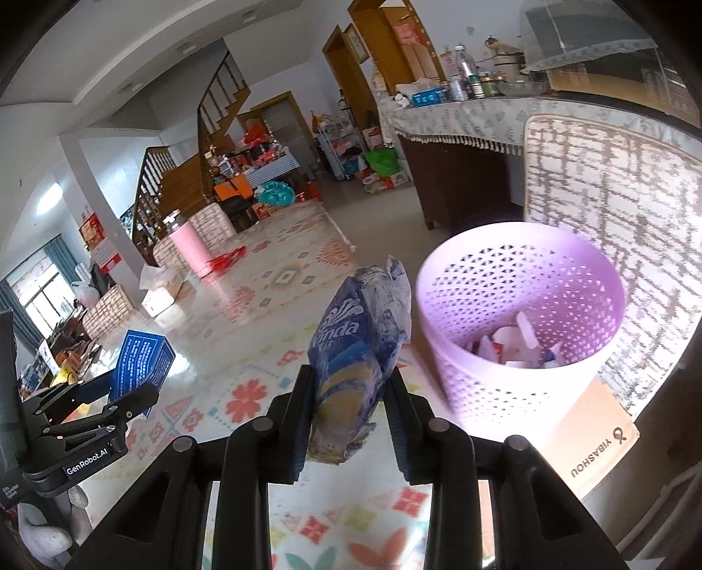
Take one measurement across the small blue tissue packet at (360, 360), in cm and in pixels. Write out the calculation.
Physical span ≈ 3.6 cm
Edge pixels: (311, 341), (391, 373)
Apparent span = √((391 - 311)² + (373 - 341)²) = 86 px
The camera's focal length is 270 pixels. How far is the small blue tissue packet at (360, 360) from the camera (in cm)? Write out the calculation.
Depth = focal length × physical span / apparent span = 270 × 3.6 / 86 = 11.3 cm
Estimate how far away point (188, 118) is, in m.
3.514
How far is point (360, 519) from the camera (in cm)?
13.0
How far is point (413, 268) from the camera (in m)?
1.573
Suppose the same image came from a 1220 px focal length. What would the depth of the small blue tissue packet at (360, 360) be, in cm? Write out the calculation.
Depth = focal length × physical span / apparent span = 1220 × 3.6 / 86 = 51.1 cm
